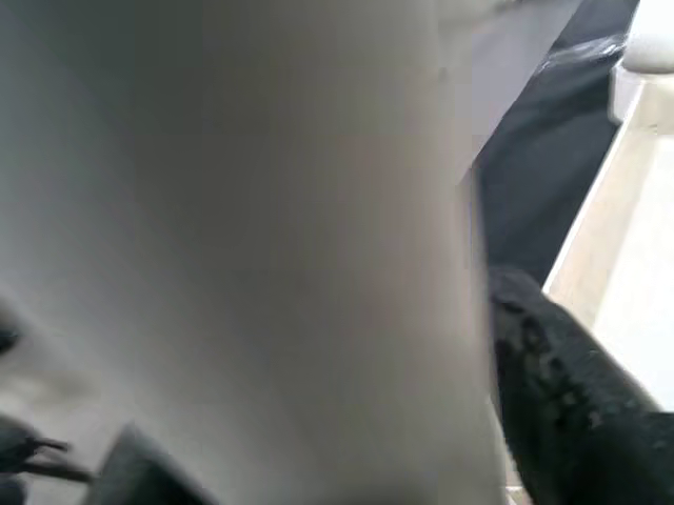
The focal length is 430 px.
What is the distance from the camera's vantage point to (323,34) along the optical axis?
61mm

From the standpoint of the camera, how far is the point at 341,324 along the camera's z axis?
0.07 meters

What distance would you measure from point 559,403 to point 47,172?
3.53 inches

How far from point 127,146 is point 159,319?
3.3cm

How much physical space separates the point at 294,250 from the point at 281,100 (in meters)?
0.02

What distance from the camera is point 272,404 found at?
0.278 ft

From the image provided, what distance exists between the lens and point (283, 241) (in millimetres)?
71

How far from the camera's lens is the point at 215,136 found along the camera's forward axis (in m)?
0.07

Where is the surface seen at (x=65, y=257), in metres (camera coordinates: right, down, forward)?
(-0.051, 0.002, 0.080)

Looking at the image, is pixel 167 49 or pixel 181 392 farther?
pixel 181 392

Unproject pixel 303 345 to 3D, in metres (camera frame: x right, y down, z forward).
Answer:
(-0.006, 0.019, 0.078)

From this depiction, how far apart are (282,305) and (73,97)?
0.05 metres

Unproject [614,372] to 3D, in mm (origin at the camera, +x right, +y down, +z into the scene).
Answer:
(47, 21, 70)

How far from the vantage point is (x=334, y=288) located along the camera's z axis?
73 mm

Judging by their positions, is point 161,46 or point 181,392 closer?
point 161,46

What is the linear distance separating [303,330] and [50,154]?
52 millimetres

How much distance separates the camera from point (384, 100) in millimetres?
65

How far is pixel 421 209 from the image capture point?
0.222 feet

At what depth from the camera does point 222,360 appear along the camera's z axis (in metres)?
0.08
